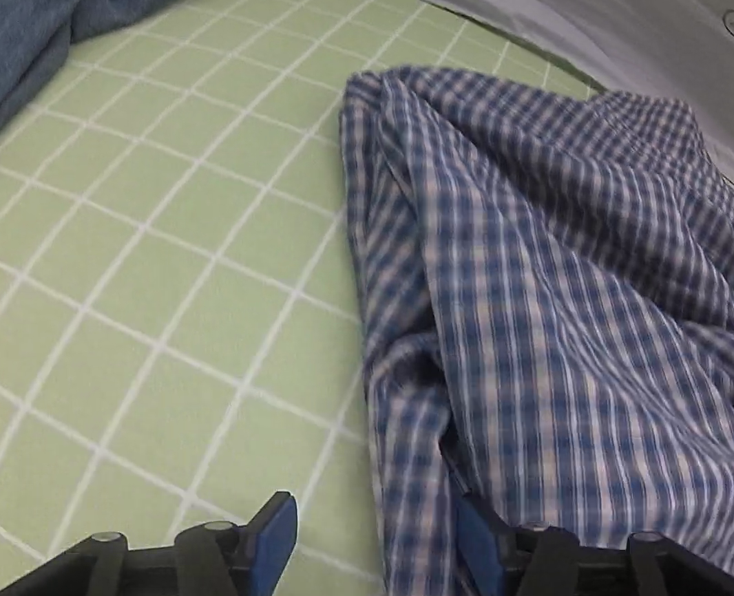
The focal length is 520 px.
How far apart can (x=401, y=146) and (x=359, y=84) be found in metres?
0.069

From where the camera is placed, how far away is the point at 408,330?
0.196 metres

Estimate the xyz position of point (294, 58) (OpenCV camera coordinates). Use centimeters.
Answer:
(-4.6, -15.7, 30.6)

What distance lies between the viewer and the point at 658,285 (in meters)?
0.235

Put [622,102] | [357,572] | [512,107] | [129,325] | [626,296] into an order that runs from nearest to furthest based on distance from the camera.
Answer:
1. [357,572]
2. [129,325]
3. [626,296]
4. [512,107]
5. [622,102]

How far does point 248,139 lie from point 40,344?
145 mm

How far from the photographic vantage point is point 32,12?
24.0 centimetres

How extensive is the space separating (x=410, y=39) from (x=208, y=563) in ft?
1.201

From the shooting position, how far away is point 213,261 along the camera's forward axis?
8.50 inches

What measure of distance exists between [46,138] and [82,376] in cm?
14.9

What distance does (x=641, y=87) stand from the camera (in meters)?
0.390

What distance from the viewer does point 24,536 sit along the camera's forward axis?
0.141 m

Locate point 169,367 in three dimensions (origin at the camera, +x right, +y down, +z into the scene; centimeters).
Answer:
(-7.7, 2.5, 18.8)

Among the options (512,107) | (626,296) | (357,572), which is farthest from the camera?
(512,107)

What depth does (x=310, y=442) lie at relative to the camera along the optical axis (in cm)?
18.5

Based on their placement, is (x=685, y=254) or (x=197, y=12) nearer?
(x=685, y=254)

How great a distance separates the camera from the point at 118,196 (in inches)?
8.80

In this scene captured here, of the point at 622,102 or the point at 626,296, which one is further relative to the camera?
the point at 622,102

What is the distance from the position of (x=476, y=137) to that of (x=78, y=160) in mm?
208

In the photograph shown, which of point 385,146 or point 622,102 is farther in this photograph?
point 622,102

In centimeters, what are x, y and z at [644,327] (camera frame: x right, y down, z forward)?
(13.0, 1.0, 21.6)

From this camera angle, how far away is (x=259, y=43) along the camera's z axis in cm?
30.8

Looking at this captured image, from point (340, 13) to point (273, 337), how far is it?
27.8 cm
